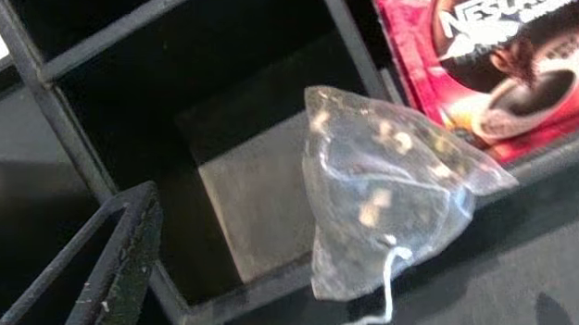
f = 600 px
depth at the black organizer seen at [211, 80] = 0.220 metres
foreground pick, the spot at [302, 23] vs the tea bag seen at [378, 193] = The tea bag seen at [378, 193]
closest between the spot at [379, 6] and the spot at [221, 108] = The spot at [379, 6]
